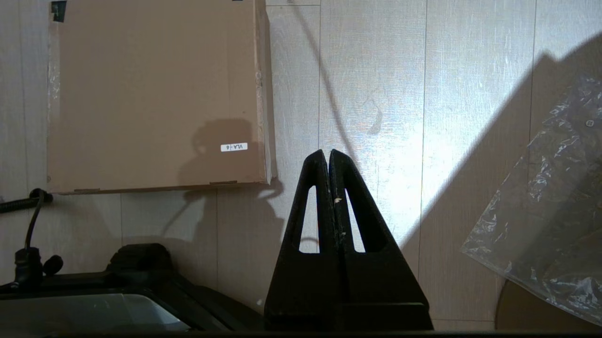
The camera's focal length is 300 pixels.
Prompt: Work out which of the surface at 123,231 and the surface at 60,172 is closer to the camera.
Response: The surface at 60,172.

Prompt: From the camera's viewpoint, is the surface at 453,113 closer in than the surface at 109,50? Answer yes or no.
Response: No.

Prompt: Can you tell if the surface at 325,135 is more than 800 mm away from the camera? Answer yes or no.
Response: No.

